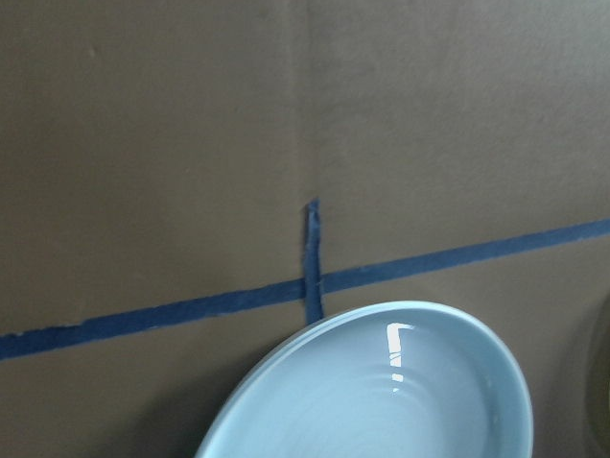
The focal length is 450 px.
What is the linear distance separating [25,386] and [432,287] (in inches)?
7.44

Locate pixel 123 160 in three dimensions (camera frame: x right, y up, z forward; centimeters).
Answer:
(-7.1, 2.6, 17.6)

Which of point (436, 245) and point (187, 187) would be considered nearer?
point (187, 187)

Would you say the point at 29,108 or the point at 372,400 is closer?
the point at 29,108

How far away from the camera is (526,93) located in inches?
9.45

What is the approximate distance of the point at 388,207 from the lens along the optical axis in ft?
0.72

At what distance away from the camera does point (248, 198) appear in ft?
0.64

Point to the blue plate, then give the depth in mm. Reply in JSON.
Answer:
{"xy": [381, 393], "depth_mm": 231}

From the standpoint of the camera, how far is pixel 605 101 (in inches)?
10.22

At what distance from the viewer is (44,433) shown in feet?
0.59

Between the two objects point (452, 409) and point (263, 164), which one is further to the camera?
point (452, 409)

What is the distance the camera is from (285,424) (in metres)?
0.21

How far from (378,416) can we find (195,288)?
11.8 cm

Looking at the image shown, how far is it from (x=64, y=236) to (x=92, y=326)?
0.04m

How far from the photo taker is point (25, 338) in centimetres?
17.4

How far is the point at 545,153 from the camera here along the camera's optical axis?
9.84 inches

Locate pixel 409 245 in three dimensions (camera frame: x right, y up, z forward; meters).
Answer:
(0.052, -0.008, 0.228)

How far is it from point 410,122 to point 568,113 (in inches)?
4.03
